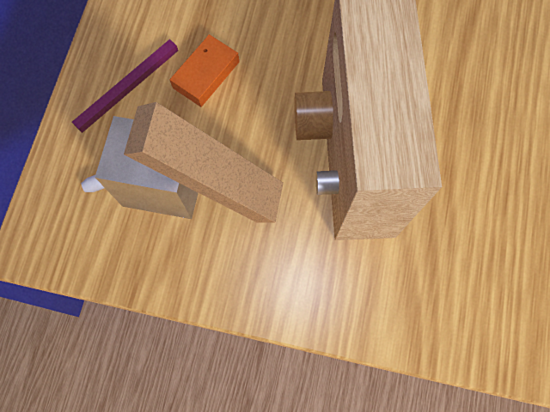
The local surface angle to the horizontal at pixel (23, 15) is 90 deg.
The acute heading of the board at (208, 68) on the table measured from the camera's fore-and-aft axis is 36 deg.
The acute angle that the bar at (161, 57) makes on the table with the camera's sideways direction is 46 deg.
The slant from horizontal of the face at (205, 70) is 0 deg.
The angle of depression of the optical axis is 73 deg.
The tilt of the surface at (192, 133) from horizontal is 53 deg.
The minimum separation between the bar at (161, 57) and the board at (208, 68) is 0.023 metres.
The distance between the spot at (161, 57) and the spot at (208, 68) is 0.054 metres.
